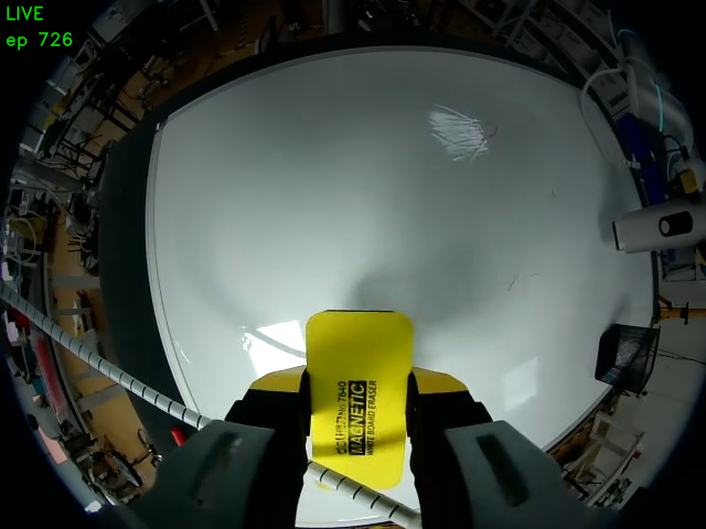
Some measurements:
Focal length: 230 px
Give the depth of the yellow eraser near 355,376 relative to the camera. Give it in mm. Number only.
91
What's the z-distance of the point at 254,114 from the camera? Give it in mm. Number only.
183
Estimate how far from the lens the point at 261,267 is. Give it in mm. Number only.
175
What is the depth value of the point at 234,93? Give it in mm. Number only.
185
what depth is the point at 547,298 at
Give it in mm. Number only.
179
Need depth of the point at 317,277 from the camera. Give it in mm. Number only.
176
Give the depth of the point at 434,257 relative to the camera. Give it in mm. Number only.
178
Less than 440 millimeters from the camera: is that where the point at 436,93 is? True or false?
True.
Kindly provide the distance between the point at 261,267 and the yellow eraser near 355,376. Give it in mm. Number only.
123
